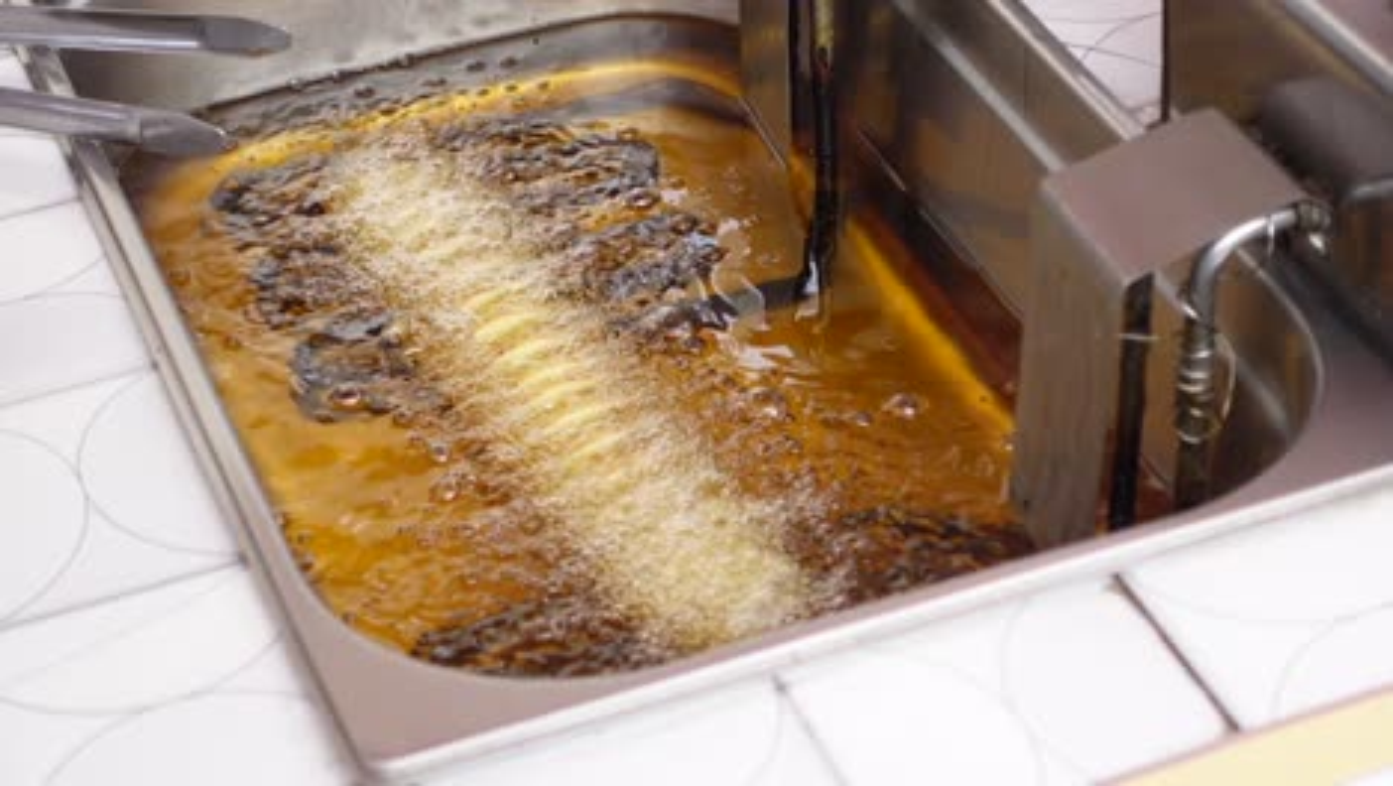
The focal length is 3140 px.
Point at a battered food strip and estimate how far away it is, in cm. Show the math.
Location: (564, 397)
Endpoints: (355, 153), (760, 629)
Apparent span = √((760 − 355)² + (629 − 153)²) = 625 px
True span ≈ 24.7 cm
Depth = focal length × true span / apparent span = 3140 × 24.7 / 625 = 124.1 cm
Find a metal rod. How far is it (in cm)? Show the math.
Location: (1206, 355)
Endpoints: (1177, 504), (1239, 224)
Apparent span = √((1239 − 1177)² + (504 − 224)²) = 287 px
True span ≈ 9.6 cm
Depth = focal length × true span / apparent span = 3140 × 9.6 / 287 = 105.0 cm
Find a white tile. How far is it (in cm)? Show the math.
Location: (150, 474)
Endpoints: (108, 400), (206, 555)
Apparent span = √((206 − 108)² + (555 − 400)²) = 183 px
True span ≈ 6.0 cm
Depth = focal length × true span / apparent span = 3140 × 6.0 / 183 = 103.0 cm
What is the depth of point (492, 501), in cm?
118.1
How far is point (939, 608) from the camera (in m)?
0.958
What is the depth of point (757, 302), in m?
1.296
